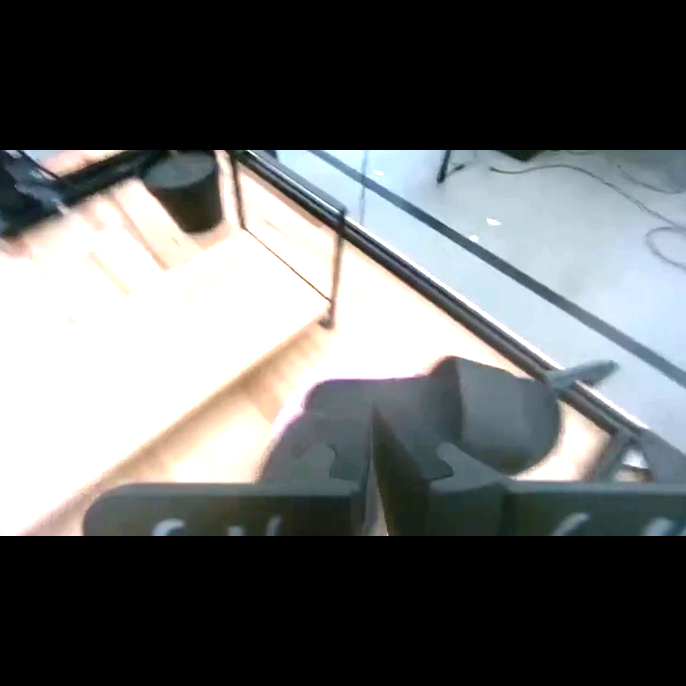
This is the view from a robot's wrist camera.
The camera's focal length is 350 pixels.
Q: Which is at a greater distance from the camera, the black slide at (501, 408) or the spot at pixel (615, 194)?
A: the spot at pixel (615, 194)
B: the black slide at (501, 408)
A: A
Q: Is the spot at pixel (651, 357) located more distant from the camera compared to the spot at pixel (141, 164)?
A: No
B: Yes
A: B
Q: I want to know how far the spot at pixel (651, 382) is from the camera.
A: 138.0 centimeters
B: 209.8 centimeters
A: A
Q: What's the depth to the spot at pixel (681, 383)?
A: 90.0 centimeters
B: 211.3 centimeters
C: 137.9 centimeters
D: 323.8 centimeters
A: C
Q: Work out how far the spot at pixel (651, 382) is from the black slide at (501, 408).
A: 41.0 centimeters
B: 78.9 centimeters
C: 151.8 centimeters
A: C
